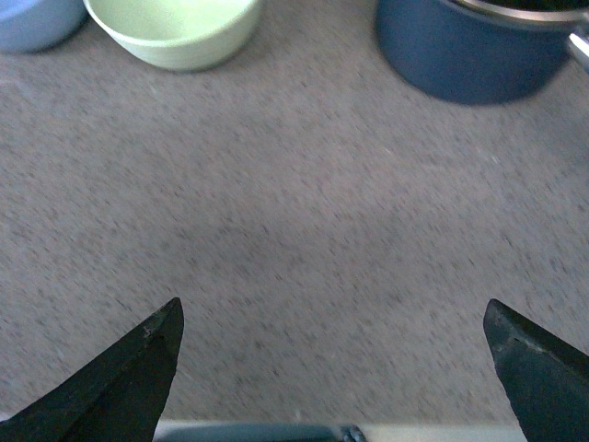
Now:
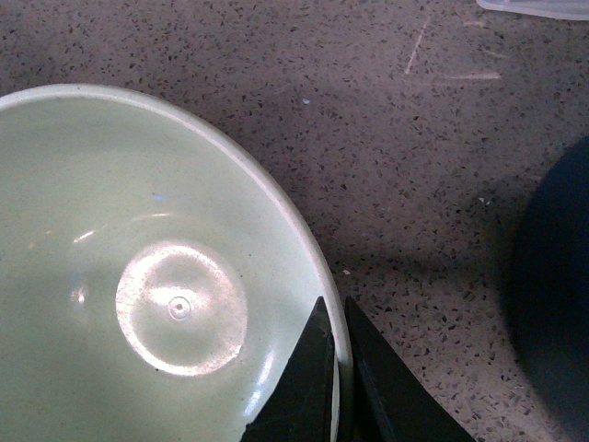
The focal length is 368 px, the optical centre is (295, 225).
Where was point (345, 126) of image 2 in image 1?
out of view
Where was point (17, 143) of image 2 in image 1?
out of view
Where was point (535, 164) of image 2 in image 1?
out of view
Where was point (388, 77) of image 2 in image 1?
out of view
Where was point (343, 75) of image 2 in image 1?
out of view
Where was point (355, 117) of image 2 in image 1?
out of view
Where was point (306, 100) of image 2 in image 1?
out of view
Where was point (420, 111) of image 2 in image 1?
out of view
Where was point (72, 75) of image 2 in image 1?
out of view
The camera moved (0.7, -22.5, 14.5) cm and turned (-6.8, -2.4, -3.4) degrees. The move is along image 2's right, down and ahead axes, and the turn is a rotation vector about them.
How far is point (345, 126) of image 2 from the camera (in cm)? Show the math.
Same point in image 1: out of view, so can't triangulate
Depth ≈ 16.0 cm
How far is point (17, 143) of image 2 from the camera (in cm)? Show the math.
Same point in image 1: out of view, so can't triangulate
Depth ≈ 9.6 cm
